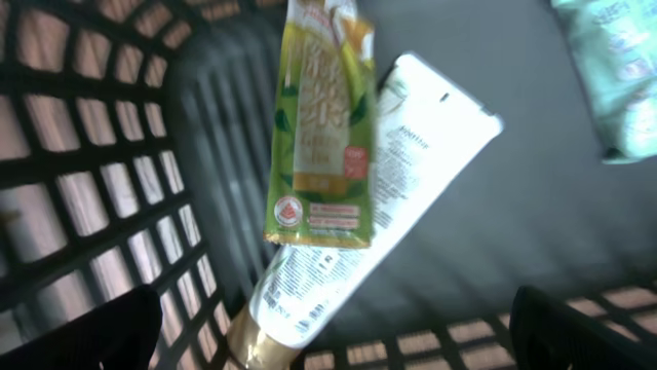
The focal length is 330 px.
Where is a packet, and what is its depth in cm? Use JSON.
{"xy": [322, 155], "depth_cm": 16.4}
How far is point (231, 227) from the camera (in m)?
0.24
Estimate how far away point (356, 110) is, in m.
0.17
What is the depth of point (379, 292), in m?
0.25
